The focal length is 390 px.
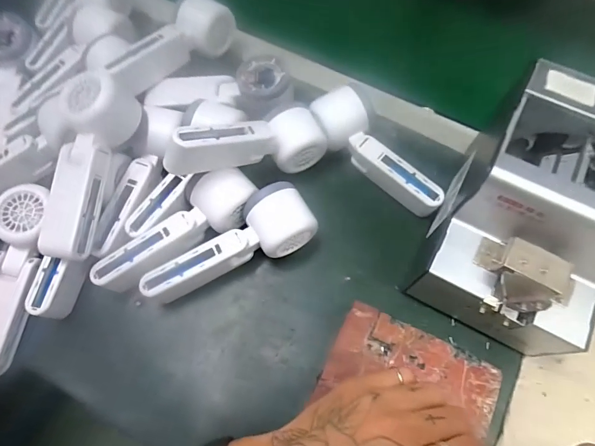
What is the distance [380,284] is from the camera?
1.243ft

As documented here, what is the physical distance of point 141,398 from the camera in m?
0.35

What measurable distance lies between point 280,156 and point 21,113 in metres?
0.28

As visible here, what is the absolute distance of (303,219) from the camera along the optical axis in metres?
0.36

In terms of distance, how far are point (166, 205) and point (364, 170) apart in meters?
0.20

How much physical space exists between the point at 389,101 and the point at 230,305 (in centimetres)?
28.9

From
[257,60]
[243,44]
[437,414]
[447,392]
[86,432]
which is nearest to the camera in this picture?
[437,414]

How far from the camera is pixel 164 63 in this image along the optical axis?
0.43 m

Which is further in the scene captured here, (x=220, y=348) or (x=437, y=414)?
(x=220, y=348)

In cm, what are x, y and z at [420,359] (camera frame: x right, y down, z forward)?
(10.0, 11.1, 31.4)

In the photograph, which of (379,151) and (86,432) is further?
(86,432)

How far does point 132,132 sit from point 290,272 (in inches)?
7.93

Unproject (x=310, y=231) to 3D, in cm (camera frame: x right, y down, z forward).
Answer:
(1.3, 0.9, 37.1)

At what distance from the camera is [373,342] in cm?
32.1

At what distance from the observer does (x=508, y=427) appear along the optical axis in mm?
330

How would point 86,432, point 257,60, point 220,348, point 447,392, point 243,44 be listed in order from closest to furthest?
point 447,392 → point 220,348 → point 257,60 → point 243,44 → point 86,432

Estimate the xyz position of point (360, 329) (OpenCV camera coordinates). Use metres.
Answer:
(0.053, 0.090, 0.325)

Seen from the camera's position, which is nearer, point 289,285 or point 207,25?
point 289,285

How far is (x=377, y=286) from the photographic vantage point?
1.241 feet

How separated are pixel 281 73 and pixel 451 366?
1.073 feet

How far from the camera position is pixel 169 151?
323mm

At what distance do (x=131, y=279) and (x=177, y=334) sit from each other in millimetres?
67

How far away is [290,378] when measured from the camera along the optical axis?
1.145ft
